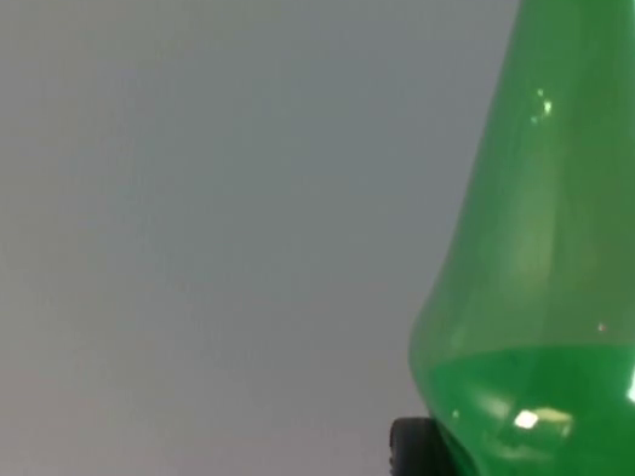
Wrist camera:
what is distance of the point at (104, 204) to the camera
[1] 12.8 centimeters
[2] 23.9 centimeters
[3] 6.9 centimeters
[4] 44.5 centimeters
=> 2
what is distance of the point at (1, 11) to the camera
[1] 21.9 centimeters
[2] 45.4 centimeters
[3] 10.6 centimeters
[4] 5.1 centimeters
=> 1
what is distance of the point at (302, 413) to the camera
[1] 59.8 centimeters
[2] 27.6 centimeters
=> 2
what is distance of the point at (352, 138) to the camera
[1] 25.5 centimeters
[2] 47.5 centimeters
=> 1
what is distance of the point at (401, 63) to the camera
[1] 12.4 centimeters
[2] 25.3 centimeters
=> 2
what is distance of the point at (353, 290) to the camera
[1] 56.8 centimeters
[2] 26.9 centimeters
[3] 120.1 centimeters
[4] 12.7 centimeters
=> 2
